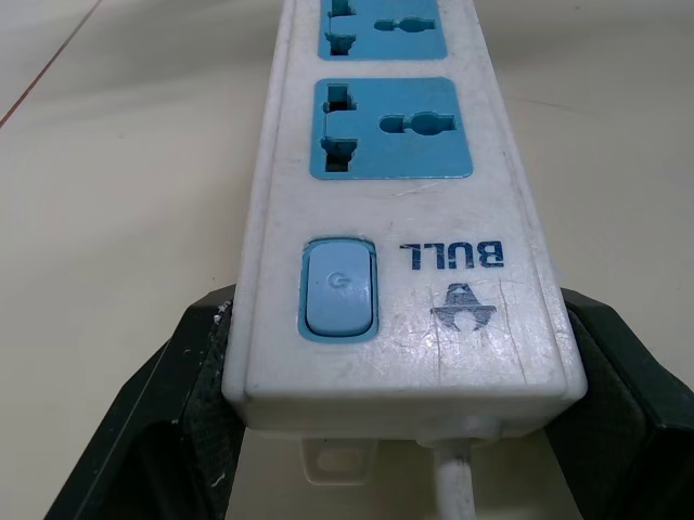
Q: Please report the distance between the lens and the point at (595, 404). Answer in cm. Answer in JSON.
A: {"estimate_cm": 6.4}
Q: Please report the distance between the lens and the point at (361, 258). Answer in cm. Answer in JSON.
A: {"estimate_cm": 7.3}
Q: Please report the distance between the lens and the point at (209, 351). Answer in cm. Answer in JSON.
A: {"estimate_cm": 6.4}
